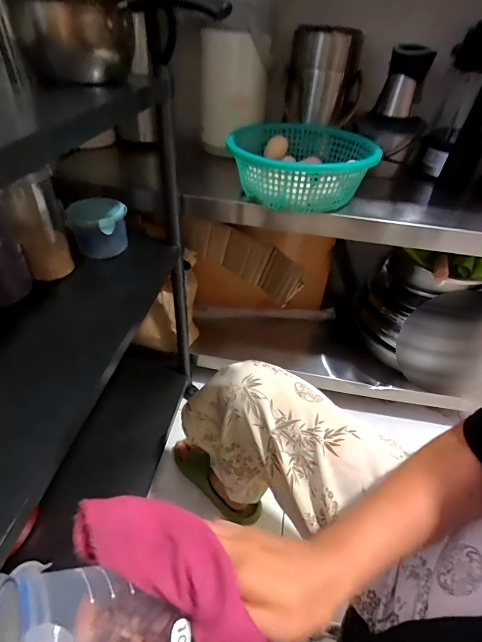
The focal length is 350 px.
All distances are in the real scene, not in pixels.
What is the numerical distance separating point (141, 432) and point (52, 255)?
1.404ft

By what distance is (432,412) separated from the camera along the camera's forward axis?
101.9 centimetres

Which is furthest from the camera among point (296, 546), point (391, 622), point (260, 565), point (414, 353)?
point (414, 353)

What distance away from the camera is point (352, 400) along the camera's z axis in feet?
3.397

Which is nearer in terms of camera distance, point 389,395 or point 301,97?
point 301,97

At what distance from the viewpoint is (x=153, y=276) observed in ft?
2.493

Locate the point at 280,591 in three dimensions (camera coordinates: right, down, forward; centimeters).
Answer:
(2.9, 19.8, 25.6)

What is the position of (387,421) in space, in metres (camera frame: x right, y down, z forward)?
(0.432, 0.296, 1.029)

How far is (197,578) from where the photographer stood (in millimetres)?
247

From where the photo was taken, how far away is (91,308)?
2.379 feet

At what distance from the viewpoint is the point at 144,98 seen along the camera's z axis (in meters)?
0.543

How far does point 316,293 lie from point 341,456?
0.659 metres

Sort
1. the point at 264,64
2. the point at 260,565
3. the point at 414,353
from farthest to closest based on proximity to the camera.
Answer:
the point at 414,353 > the point at 264,64 > the point at 260,565

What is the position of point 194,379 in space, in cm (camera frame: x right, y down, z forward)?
(-13.9, 17.6, 105.2)

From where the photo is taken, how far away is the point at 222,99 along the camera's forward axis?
0.803m

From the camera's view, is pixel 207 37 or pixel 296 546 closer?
pixel 296 546

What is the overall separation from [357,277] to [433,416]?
46.2 cm

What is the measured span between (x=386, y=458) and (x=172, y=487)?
0.562 meters

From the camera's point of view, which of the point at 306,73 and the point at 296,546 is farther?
the point at 306,73

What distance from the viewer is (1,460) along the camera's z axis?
1.773 ft

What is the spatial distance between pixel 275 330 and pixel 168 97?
2.340 feet

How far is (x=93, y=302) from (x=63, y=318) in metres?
0.086

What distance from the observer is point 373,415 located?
103.7 cm
